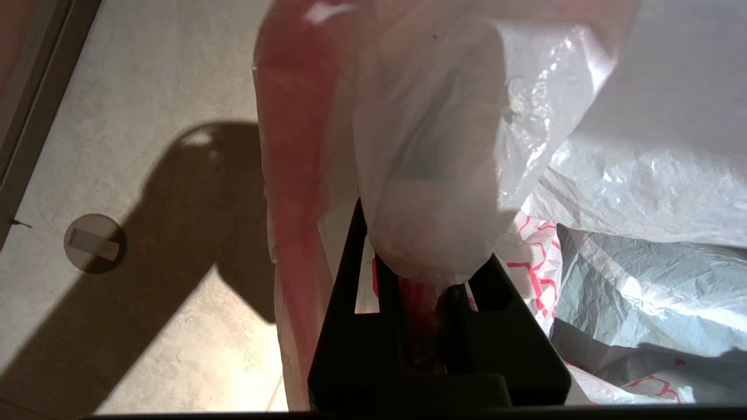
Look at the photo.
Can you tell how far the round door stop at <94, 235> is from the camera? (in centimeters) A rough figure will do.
Roughly 39 cm.
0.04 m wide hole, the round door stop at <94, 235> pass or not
nope
